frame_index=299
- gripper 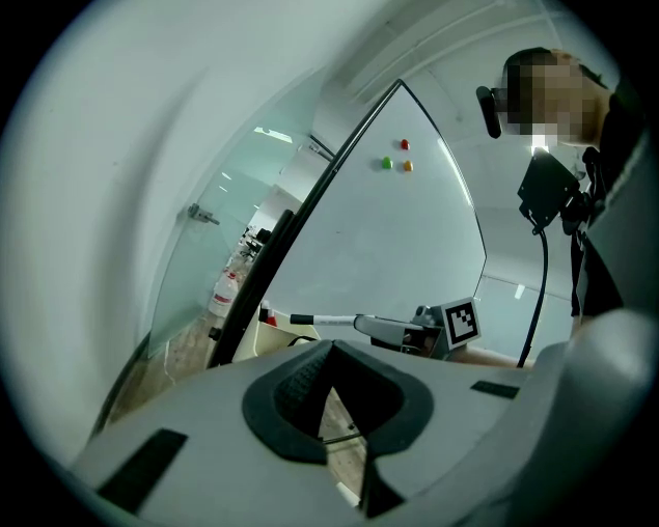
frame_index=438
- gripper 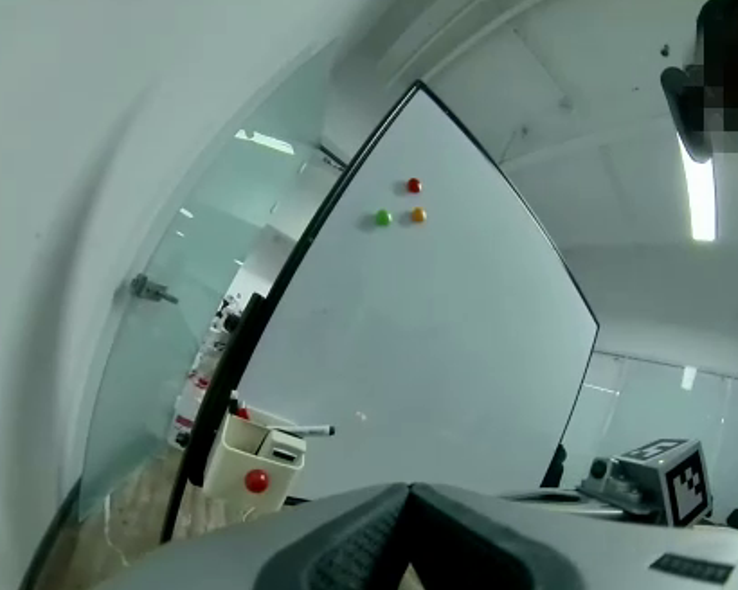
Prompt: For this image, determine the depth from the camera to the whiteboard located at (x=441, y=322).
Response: 55.9 centimetres

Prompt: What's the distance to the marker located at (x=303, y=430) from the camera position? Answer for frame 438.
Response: 37.8 centimetres

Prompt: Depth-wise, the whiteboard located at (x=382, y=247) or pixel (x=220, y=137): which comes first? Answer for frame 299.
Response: the whiteboard located at (x=382, y=247)

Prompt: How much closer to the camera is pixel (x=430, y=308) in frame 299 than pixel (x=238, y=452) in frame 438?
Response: 5.6 centimetres

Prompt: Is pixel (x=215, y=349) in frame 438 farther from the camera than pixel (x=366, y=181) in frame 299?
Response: yep

